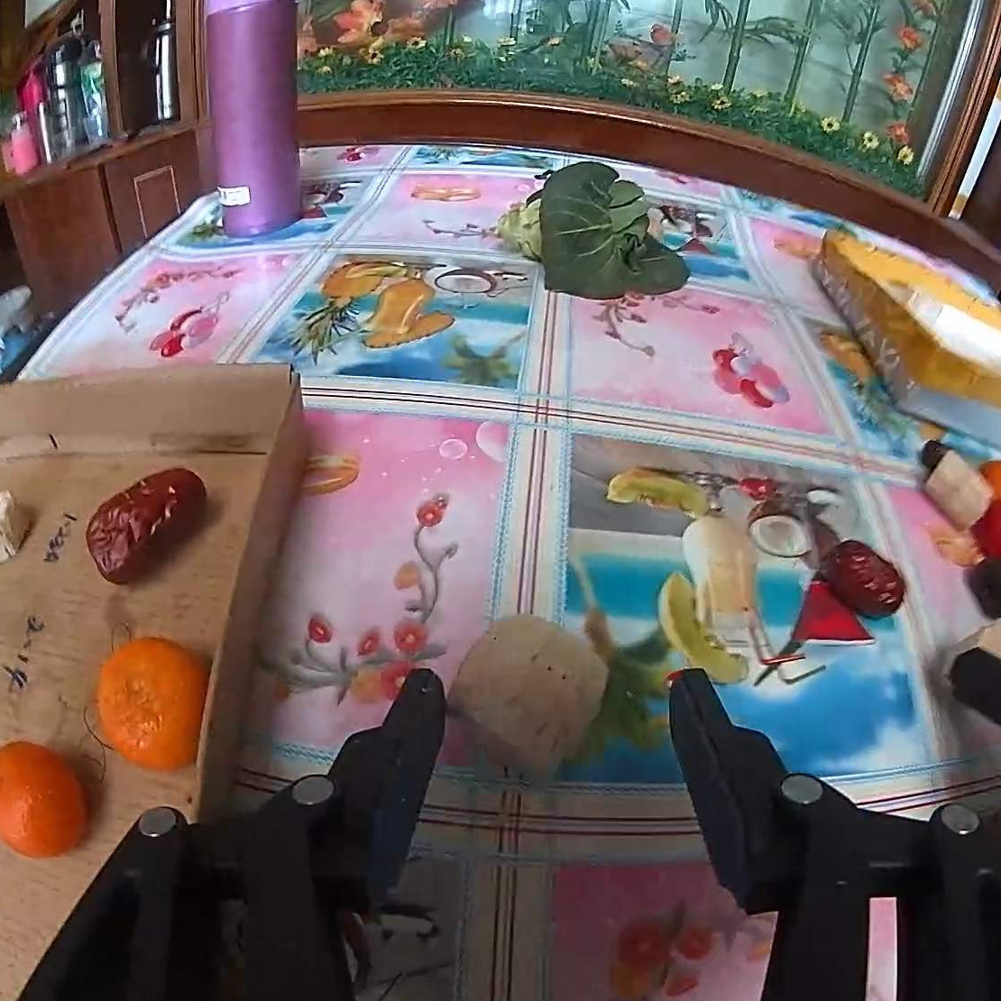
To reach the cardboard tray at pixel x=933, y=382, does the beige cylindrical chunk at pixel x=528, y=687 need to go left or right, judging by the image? right
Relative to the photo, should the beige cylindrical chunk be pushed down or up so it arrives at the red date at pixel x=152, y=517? up
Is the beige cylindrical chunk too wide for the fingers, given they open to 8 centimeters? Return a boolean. false
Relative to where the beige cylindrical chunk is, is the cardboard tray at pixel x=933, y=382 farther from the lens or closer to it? farther
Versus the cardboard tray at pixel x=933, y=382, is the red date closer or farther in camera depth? closer
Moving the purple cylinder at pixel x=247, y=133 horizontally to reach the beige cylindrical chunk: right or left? right
